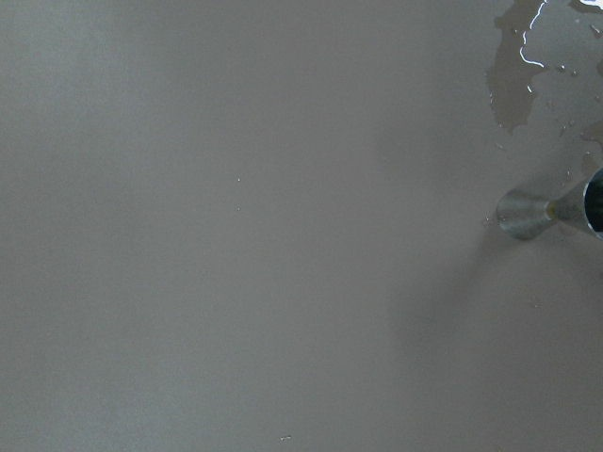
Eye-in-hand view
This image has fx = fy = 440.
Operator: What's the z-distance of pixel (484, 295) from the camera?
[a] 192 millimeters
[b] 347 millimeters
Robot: b
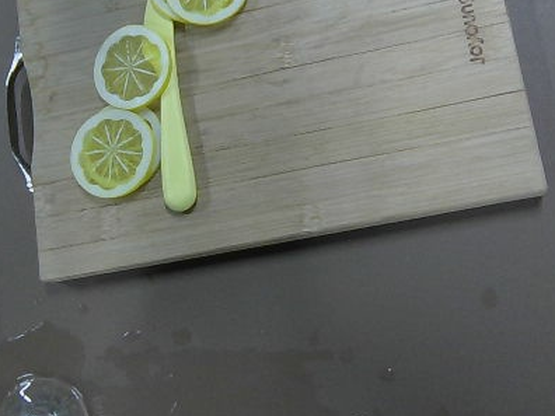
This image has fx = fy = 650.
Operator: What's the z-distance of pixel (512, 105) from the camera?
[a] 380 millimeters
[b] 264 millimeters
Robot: a
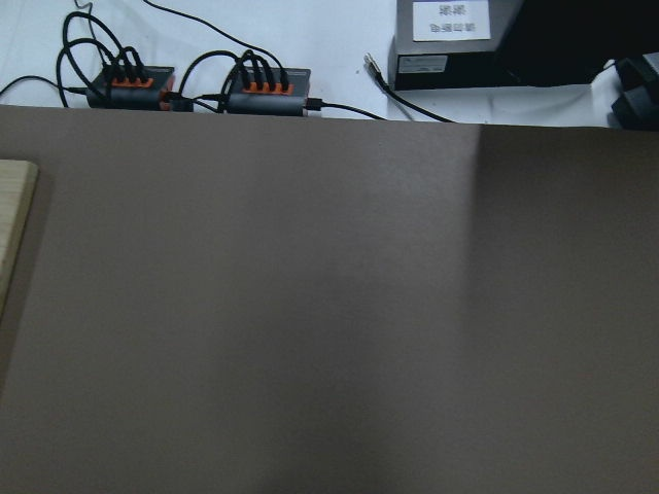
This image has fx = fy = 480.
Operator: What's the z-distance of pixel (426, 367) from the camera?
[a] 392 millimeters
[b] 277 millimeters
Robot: a
